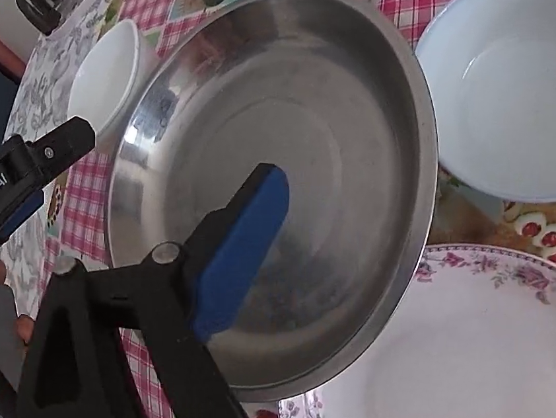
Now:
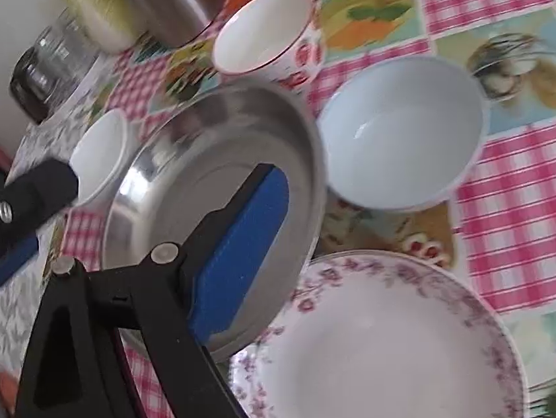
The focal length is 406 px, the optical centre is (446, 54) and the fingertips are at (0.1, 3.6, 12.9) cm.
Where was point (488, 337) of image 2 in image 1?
out of view
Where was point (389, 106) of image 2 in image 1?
[514, 34]
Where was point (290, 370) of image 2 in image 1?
[358, 378]
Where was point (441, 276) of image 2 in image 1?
out of view
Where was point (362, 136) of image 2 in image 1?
[474, 72]
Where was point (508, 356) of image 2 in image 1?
out of view
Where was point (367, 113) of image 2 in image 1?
[482, 41]
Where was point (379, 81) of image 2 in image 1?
out of view
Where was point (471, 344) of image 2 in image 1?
out of view
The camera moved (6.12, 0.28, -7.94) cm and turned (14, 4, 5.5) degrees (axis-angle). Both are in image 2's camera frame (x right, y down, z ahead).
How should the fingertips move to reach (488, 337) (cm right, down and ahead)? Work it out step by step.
Match in image 1: out of view, so can't triangulate
Estimated depth ≈ 17.9 cm
Right of the camera ≈ 2.3 cm
Down from the camera ≈ 15.2 cm
From the fingertips = (right, down, depth) - fingertips = (2.3, 15.2, 17.9) - (0.1, 3.6, 12.9) = (2.2, 11.6, 5.0) cm
Between the fingers? no
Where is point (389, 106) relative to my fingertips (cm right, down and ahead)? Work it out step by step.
Match in image 1: (514, 34)
Lens distortion: small
Without the rotation = (514, 34) rotated by (-14, -4, -5.5) degrees = (488, 129)
Disparity in x = 488 - 389 = 99 px
Pixels from centre = 488 - 446 = 42 px
Depth = (focal length * move right - pixels from centre * move ahead) / disparity = (406 * 6.12 - 42 * (-7.94)) / 99 = (2484.72 - (-333.48)) / 99 = 2818.2 / 99 = 28.5 cm
Right of the camera = (x - centre x) * depth / focal length = (389 - 446) * 28.5 / 406 = -4.0 cm
Down from the camera = (y - centre y) * depth / focal length = (106 - 54) * 28.5 / 406 = 3.7 cm
From the fingertips = (right, down, depth) - fingertips = (-4.0, 3.7, 28.5) - (0.1, 3.6, 12.9) = (-4.1, 0.1, 15.6) cm
Between the fingers? no
